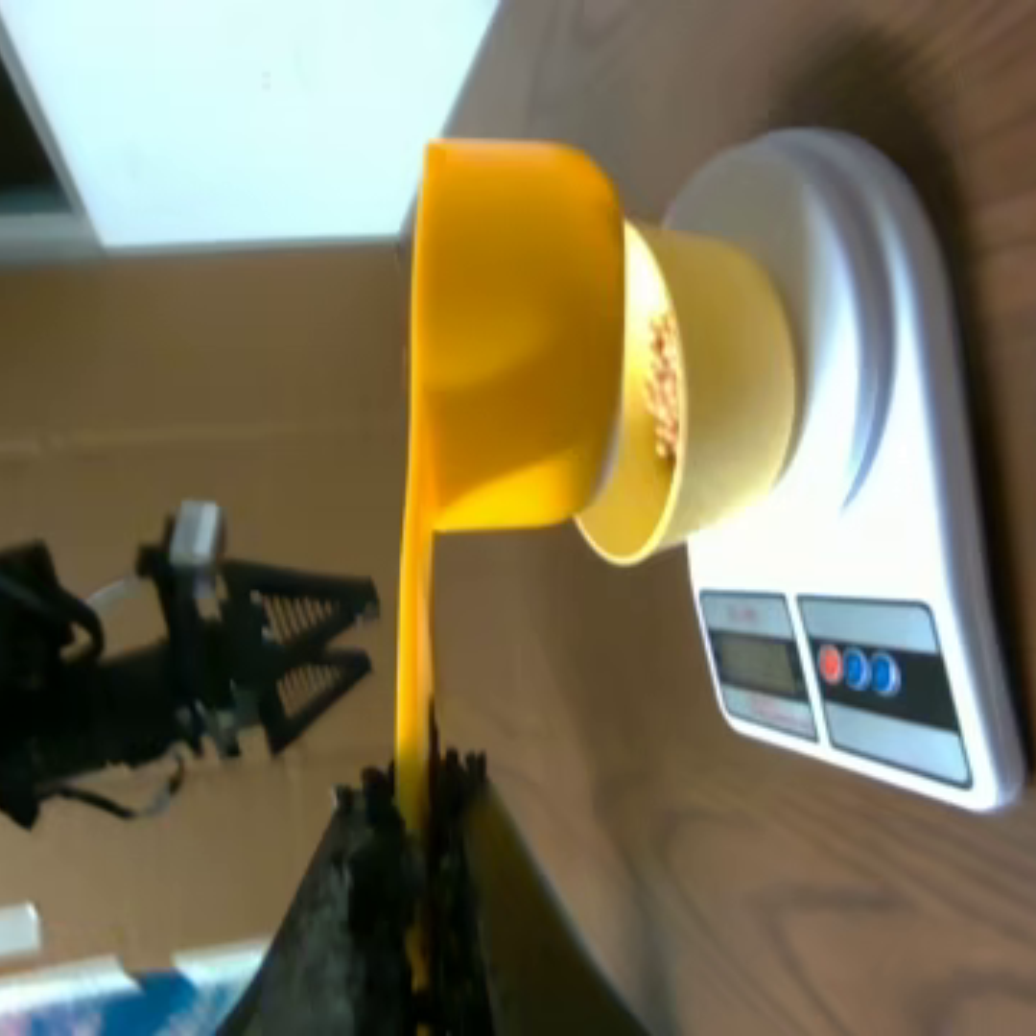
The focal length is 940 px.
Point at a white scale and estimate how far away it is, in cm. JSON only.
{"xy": [844, 574], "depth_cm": 30.0}
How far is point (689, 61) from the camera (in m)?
0.414
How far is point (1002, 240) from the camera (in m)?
0.255
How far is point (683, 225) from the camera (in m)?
0.344
